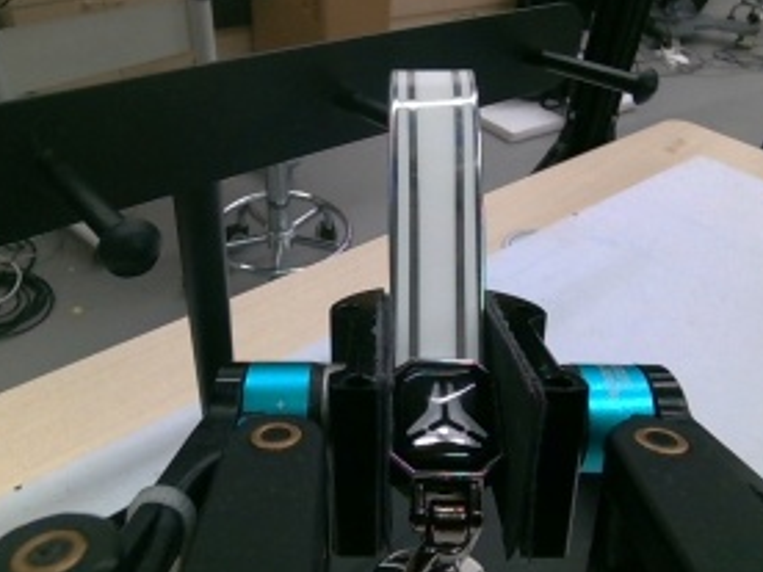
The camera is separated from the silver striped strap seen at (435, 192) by 10 cm.
